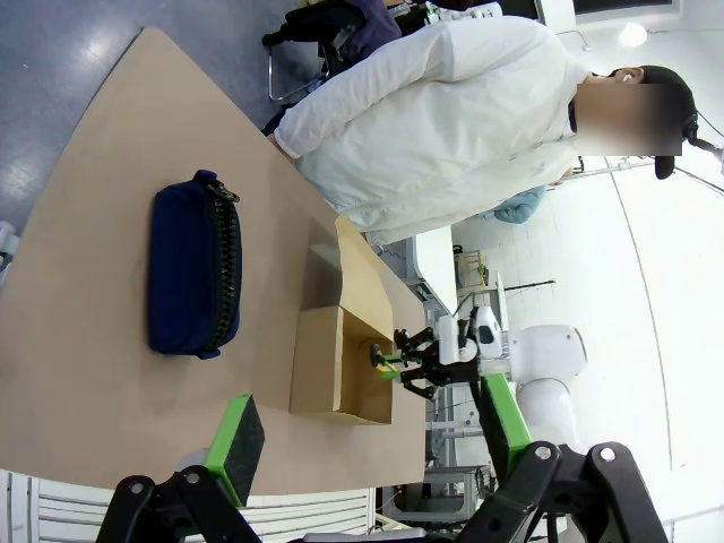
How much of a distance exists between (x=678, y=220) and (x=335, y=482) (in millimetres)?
4820

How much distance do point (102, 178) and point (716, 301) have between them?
16.333 ft

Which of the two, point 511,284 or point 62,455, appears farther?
point 511,284

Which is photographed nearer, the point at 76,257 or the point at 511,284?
the point at 76,257

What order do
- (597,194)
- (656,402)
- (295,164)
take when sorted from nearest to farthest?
(295,164) → (656,402) → (597,194)

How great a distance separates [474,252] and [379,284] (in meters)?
3.67

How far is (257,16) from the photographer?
2111 millimetres

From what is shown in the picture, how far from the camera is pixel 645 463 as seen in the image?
312.9 cm

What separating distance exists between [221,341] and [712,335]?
472.2 centimetres

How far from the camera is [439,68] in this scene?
68.8 centimetres

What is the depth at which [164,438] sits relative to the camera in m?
0.42

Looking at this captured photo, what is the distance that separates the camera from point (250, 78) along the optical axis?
2.00 metres

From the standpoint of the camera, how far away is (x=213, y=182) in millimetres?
453

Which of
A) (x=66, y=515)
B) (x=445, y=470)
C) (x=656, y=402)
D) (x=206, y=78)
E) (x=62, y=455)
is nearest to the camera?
(x=62, y=455)

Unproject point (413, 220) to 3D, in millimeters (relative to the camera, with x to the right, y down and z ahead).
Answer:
(116, -134, 948)

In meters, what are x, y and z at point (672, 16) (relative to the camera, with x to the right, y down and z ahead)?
(3.751, -3.174, 3.156)

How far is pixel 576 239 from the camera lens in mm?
4297

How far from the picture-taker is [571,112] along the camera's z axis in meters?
0.73

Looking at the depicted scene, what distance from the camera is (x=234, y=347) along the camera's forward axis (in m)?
0.56

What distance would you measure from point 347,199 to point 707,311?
440.6 cm

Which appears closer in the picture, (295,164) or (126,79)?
(126,79)

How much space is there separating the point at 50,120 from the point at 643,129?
1.63 meters

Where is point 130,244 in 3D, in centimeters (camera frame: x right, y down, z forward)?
(-27.2, -3.8, 42.2)
